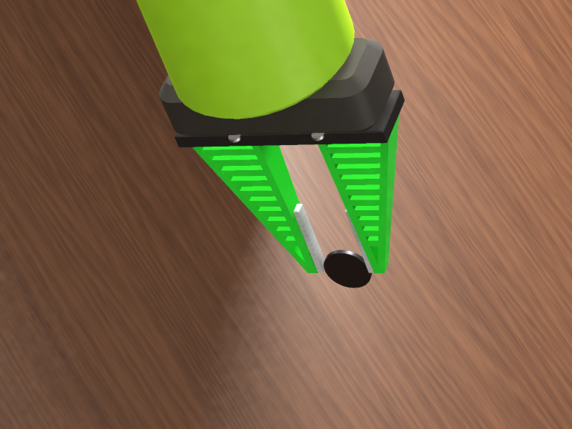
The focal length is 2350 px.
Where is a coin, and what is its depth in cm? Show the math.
Pixel: (347, 269)
Edge pixels: (326, 258), (370, 280)
Size in pixels = √((370 - 326)² + (280 - 258)²) = 49 px
Physical size ≈ 1.9 cm
Distance = focal length · physical size / size in pixels = 2350 · 1.9 / 49 = 91.1 cm
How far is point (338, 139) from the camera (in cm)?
85.7
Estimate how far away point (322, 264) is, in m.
0.92
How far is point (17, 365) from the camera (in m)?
1.82
